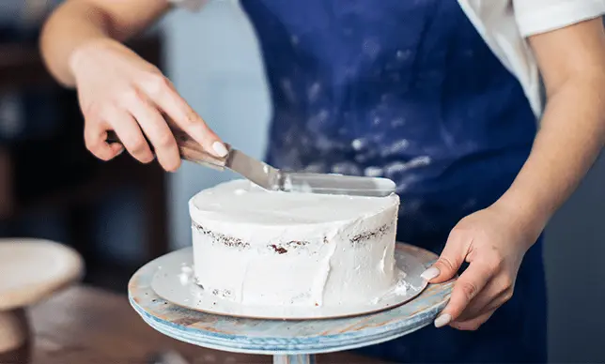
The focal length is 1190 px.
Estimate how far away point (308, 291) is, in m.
0.959
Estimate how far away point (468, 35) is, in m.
1.159
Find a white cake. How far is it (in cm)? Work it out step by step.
Location: (292, 246)
Opposite edges: (193, 238), (394, 251)
Size in the image = √((394 − 193)² + (251 − 238)²) = 201 px
Real size ≈ 16.5 cm
Depth = focal length × real size ÷ size in the image = 1190 × 16.5 ÷ 201 = 97.7 cm
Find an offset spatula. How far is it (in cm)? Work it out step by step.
Location: (276, 174)
Opposite edges: (107, 132), (389, 194)
Size in the image = √((389 − 107)² + (194 − 132)²) = 289 px
Real size ≈ 25.0 cm
Depth = focal length × real size ÷ size in the image = 1190 × 25.0 ÷ 289 = 102.9 cm
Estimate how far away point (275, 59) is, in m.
1.261
